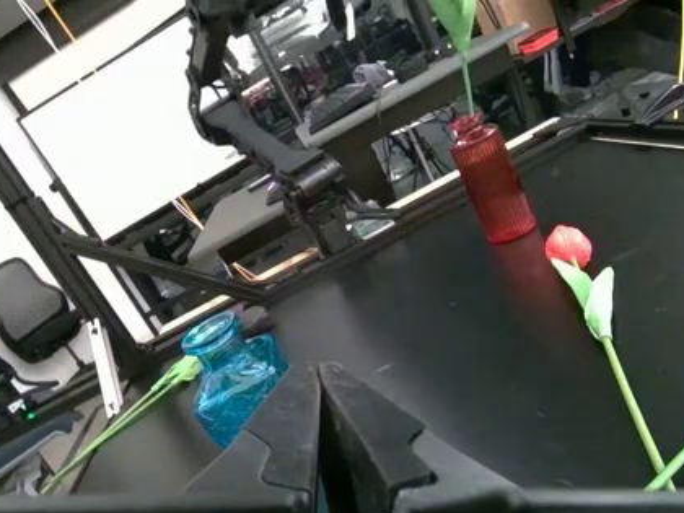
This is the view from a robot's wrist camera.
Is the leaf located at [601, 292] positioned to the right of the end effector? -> yep
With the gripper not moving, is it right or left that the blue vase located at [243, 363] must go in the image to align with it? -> right
